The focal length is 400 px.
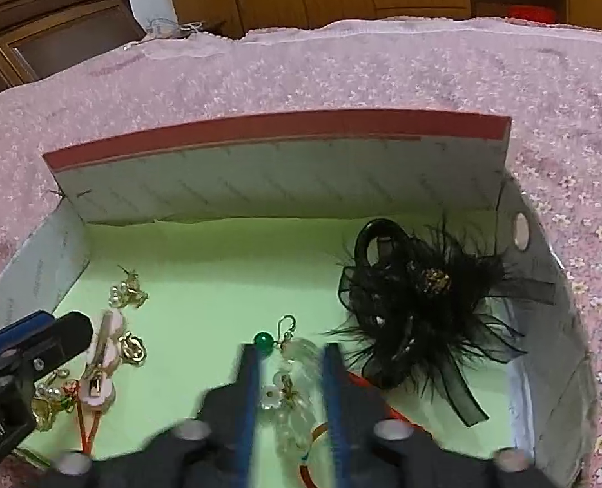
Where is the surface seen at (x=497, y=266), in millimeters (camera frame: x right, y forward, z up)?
(84, 154, -9)

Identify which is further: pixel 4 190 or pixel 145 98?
pixel 145 98

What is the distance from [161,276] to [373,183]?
0.134 meters

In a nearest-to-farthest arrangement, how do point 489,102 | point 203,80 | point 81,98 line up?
point 489,102 < point 203,80 < point 81,98

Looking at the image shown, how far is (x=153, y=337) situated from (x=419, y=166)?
15.9 centimetres

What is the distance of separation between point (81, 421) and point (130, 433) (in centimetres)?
3.0

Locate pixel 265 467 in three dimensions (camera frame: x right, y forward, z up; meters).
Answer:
(-0.013, 0.135, -0.086)

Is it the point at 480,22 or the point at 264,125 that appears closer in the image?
the point at 264,125

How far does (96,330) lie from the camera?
8.00 inches

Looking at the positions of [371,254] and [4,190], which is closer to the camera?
[371,254]

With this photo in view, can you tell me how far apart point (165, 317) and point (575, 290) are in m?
0.216

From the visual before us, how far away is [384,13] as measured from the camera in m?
1.790

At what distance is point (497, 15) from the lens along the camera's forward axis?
67.42 inches

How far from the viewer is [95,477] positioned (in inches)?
2.36

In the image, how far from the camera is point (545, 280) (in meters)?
0.135

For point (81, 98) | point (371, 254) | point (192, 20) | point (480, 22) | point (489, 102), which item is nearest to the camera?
point (371, 254)

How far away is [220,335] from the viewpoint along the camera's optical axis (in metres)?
0.190

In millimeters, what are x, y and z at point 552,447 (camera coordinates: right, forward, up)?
(86, 101, -67)

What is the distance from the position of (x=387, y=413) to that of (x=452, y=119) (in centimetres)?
12.5

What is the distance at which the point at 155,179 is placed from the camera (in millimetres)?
215

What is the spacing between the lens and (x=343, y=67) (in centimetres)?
44.8

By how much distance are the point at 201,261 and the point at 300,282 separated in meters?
0.063

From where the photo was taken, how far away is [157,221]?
23.6 cm
